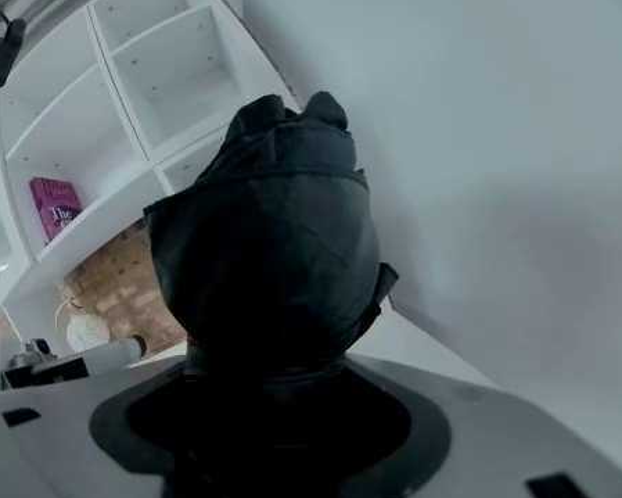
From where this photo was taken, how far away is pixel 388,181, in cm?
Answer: 51.4 cm from the camera.
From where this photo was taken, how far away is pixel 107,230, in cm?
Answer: 41.9 cm from the camera.
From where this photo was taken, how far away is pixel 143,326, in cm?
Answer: 61.9 cm from the camera.
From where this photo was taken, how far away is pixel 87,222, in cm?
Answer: 30.1 cm from the camera.
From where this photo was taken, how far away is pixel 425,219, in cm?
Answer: 45.6 cm from the camera.
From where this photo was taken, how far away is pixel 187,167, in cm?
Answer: 36.6 cm from the camera.
